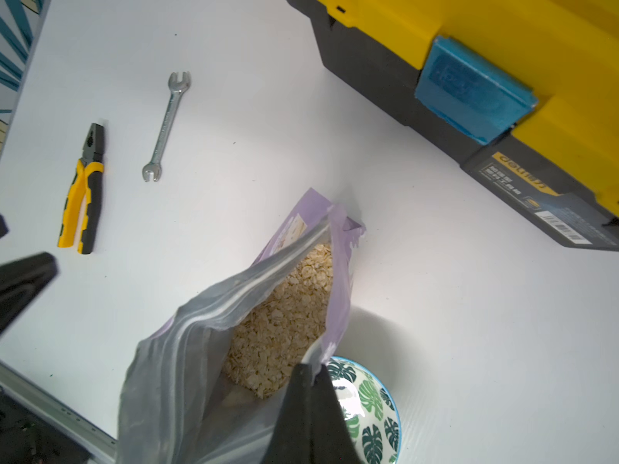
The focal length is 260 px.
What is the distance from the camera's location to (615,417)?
0.256 metres

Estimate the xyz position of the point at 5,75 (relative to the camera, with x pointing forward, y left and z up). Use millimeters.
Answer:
(456, 542, 260)

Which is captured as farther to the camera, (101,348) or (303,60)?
(101,348)

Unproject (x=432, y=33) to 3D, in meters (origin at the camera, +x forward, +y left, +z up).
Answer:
(0.151, -0.072, 0.108)

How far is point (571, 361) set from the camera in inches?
10.39

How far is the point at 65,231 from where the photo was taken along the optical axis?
37.4 centimetres

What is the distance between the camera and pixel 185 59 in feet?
1.194

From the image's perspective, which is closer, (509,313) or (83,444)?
(509,313)

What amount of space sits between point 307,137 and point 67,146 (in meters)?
0.379

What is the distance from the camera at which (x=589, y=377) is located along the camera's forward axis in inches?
10.26

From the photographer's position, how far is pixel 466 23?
13.9cm

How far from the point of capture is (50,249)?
39.7cm

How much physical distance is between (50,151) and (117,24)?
0.211 metres

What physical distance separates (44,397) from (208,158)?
414mm

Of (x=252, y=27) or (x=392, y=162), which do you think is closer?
(x=392, y=162)

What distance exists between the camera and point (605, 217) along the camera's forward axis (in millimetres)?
180

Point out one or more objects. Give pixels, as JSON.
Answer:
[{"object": "oats", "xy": [284, 321]}]

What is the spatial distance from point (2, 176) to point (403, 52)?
0.620 m
